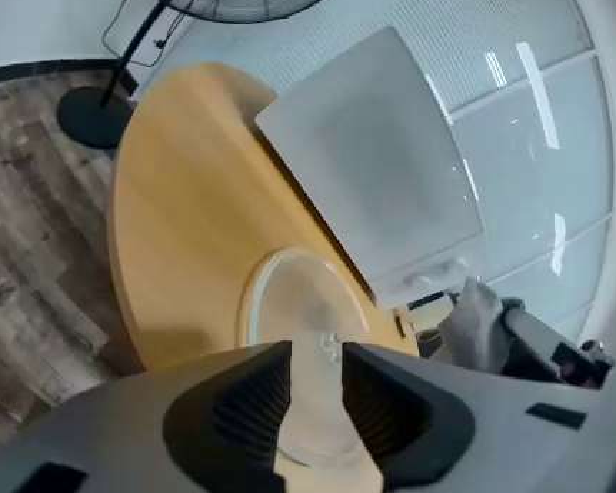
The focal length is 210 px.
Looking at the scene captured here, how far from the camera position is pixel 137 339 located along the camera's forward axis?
99mm

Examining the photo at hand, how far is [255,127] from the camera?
327 millimetres

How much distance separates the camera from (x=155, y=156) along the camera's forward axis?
0.150m

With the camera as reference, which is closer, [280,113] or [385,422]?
[385,422]

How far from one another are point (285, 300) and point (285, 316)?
0.016m

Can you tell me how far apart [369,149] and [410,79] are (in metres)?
0.114

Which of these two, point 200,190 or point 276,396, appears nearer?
point 276,396

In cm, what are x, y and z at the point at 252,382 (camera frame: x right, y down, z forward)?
(-2.3, 5.6, 7.9)

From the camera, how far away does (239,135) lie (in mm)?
279

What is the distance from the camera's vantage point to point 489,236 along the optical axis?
101.8 centimetres

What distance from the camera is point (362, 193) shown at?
0.328 m

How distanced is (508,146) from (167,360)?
135.6 centimetres

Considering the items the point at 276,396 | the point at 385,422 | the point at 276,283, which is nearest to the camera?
the point at 385,422

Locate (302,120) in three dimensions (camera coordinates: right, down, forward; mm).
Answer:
(-9, -182, 285)

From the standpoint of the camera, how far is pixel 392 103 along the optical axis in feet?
0.818

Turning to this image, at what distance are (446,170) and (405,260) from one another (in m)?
0.174

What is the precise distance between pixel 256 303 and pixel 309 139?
0.798 feet

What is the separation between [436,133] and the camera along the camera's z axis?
256 mm

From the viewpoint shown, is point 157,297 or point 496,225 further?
point 496,225

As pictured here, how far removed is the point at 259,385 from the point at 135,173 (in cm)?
16.2

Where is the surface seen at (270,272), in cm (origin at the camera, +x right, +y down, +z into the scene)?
(-3.6, 2.5, 20.4)

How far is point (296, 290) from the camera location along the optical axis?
0.234 metres

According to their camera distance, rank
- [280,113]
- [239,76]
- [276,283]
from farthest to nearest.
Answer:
[239,76]
[280,113]
[276,283]
